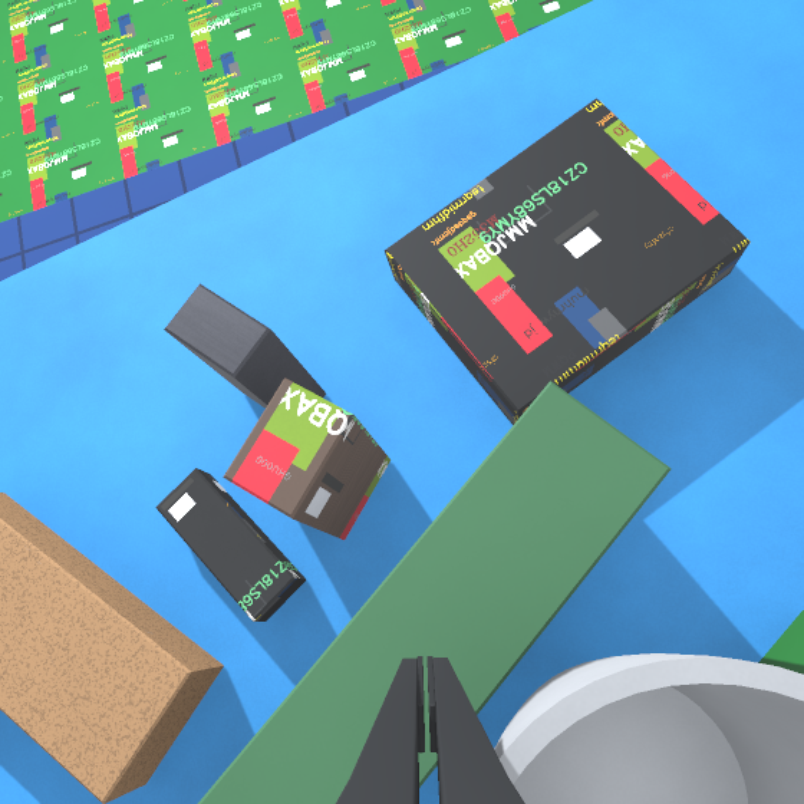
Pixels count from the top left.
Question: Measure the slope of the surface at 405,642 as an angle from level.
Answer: 0 degrees.

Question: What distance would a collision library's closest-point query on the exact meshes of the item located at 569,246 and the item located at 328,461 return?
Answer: 4 cm.

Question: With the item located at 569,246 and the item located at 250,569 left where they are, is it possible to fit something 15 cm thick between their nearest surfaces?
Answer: No.

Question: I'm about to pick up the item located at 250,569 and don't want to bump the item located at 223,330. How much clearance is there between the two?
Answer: 3 cm.

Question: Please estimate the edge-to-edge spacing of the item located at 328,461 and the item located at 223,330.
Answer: 1 cm.

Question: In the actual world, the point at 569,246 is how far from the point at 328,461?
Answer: 12 cm.

